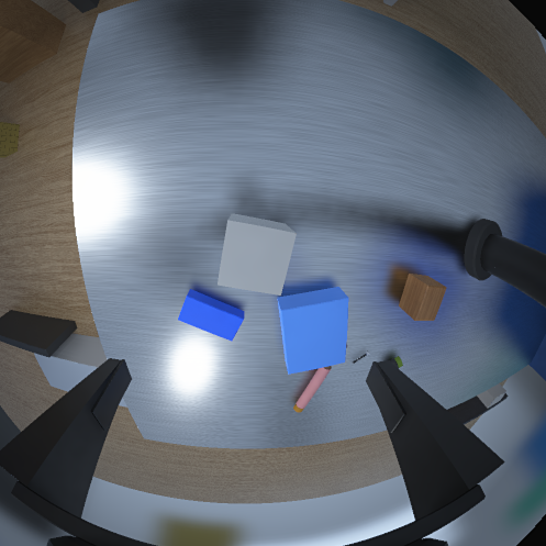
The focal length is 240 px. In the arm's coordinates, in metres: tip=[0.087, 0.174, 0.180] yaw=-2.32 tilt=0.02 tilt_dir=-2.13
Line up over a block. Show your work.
Block: at (211, 315)
Spot straight below the gripper: (246, 282)
Error right in the picture ~ -0.034 m
Error up in the picture ~ -0.051 m
Picture right, in the arm's axes = (cos(yaw), sin(yaw)) = (cos(-2.32), sin(-2.32)) = (-0.681, -0.732)
Picture up, in the arm's axes = (-sin(yaw), cos(yaw)) = (0.732, -0.681)
Move = error right * picture right + error up * picture up = -0.034 * (-0.681, -0.732) + (-0.051) * (0.732, -0.681) = (-0.014, 0.060) m
Target = tip + move = (0.087, 0.174) + (-0.014, 0.060) = (0.073, 0.234) m
Length of the move = sqrt((-0.014)**2 + 0.060**2) = 0.062 m
Lined up before moving (within 0.02 m)? 0.062 >= 0.02, so no
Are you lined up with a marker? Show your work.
Marker: at (311, 388)
Spot straight below the gripper: (246, 282)
Error right in the picture ~ 0.087 m
Error up in the picture ~ -0.168 m
Picture right, in the arm's axes = (cos(yaw), sin(yaw)) = (cos(-2.32), sin(-2.32)) = (-0.681, -0.732)
Picture up, in the arm's axes = (-sin(yaw), cos(yaw)) = (0.732, -0.681)
Move = error right * picture right + error up * picture up = 0.087 * (-0.681, -0.732) + (-0.168) * (0.732, -0.681) = (-0.182, 0.051) m
Target = tip + move = (0.087, 0.174) + (-0.182, 0.051) = (-0.095, 0.225) m
Length of the move = sqrt((-0.182)**2 + 0.051**2) = 0.189 m
Lined up (within 0.02 m)? 0.189 >= 0.02, so no
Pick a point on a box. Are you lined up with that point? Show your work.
Box: at (314, 329)
Spot straight below the gripper: (246, 282)
Error right in the picture ~ 0.069 m
Error up in the picture ~ -0.061 m
Picture right, in the arm's axes = (cos(yaw), sin(yaw)) = (cos(-2.32), sin(-2.32)) = (-0.681, -0.732)
Picture up, in the arm's axes = (-sin(yaw), cos(yaw)) = (0.732, -0.681)
Move = error right * picture right + error up * picture up = 0.069 * (-0.681, -0.732) + (-0.061) * (0.732, -0.681) = (-0.092, -0.009) m
Target = tip + move = (0.087, 0.174) + (-0.092, -0.009) = (-0.005, 0.165) m
Length of the move = sqrt((-0.092)**2 + (-0.009)**2) = 0.092 m
Lined up (within 0.02 m)? 0.092 >= 0.02, so no
